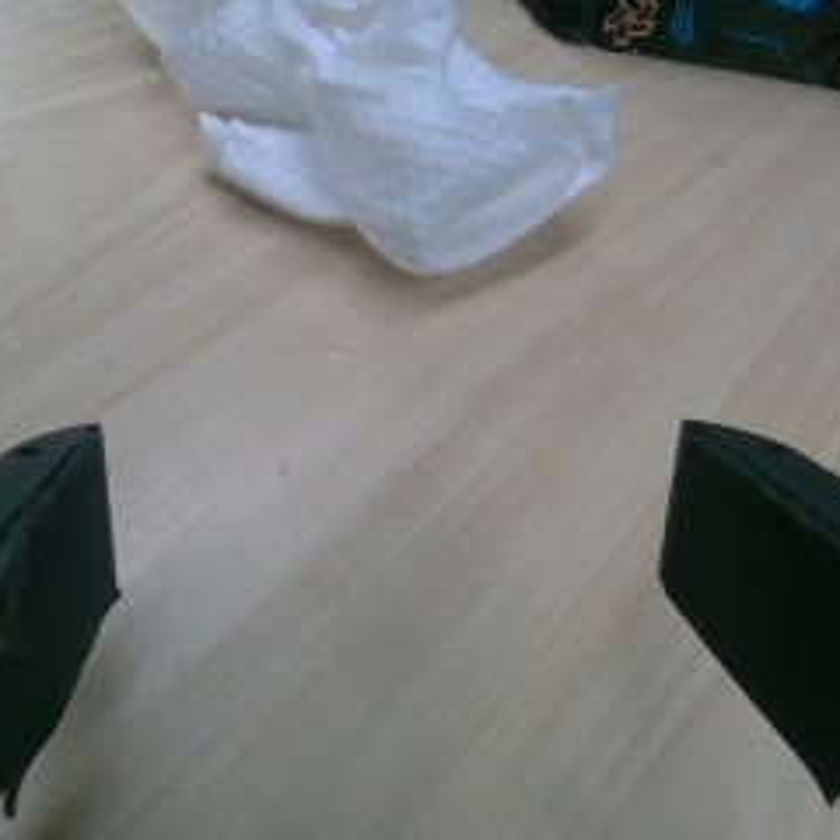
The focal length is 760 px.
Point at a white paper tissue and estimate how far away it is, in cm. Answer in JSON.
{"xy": [369, 131], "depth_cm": 14.9}
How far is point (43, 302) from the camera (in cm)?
14.9
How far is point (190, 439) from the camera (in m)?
0.140
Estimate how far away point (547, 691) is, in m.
0.128
